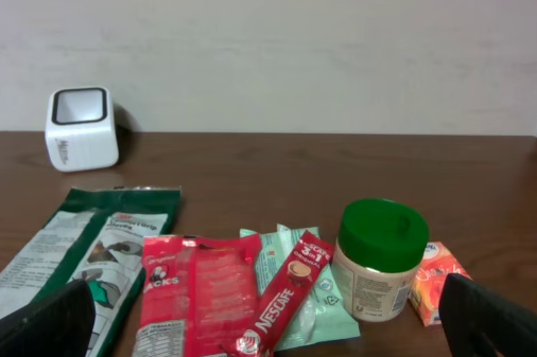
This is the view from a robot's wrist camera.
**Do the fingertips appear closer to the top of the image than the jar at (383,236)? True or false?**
False.

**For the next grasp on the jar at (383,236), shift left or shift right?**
right

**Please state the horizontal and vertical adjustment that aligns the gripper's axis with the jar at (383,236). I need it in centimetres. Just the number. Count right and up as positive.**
[8.8, -6.8]

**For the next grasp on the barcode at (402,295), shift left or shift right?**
right

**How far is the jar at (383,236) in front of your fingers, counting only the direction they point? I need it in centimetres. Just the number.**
14.0

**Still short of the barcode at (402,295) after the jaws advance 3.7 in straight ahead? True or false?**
True.

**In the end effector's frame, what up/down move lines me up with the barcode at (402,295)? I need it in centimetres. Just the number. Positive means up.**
-12.1

